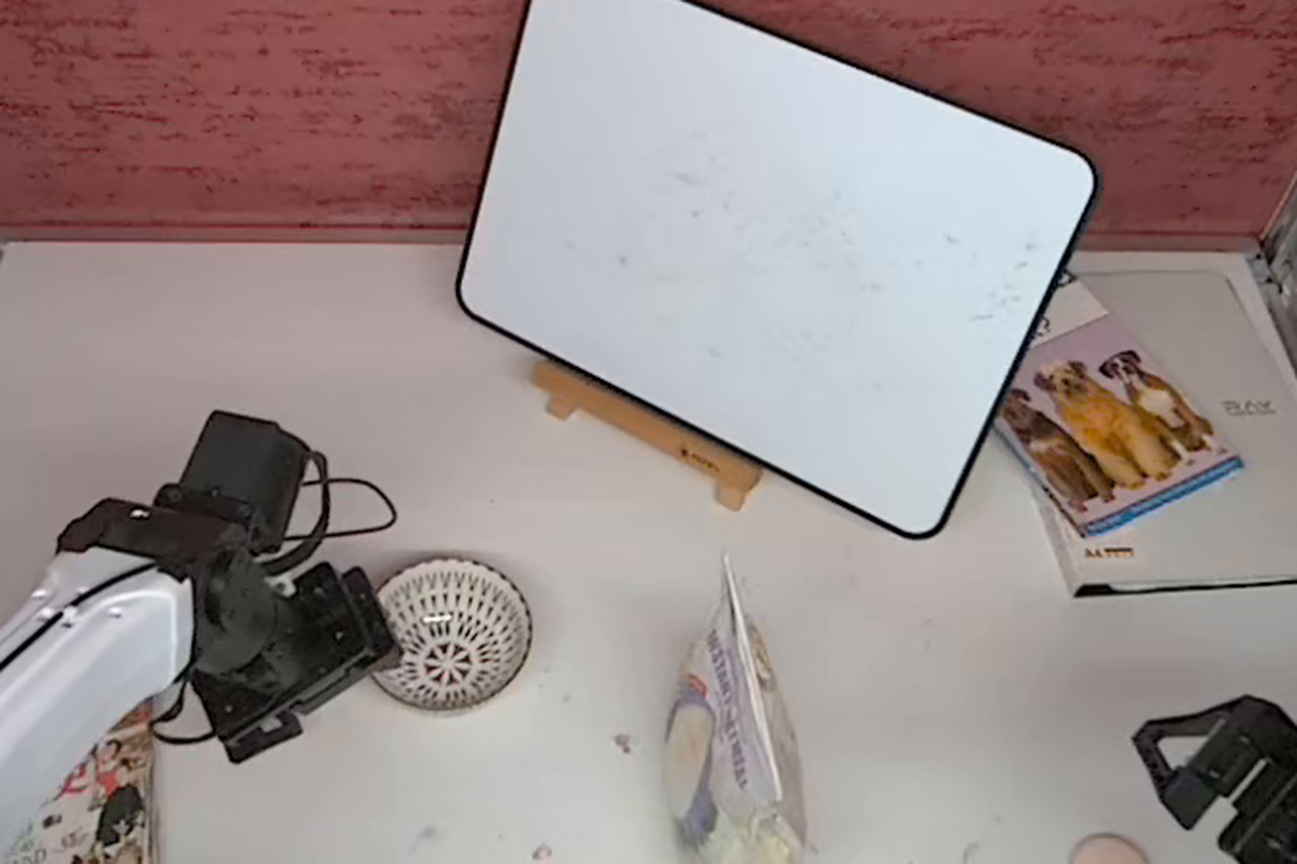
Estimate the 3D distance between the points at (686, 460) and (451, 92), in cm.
37.4
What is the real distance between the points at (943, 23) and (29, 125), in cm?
76.3
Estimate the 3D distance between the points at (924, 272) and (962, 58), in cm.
28.6
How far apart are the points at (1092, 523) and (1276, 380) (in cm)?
25.9
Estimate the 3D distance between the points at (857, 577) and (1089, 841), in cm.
23.3
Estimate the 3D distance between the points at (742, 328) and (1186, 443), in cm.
37.7
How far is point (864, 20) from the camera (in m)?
1.094
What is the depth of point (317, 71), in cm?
113.3
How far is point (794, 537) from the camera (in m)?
1.023
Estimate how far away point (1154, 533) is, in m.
1.036
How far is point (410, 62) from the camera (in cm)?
112.4
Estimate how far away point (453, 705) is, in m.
0.928
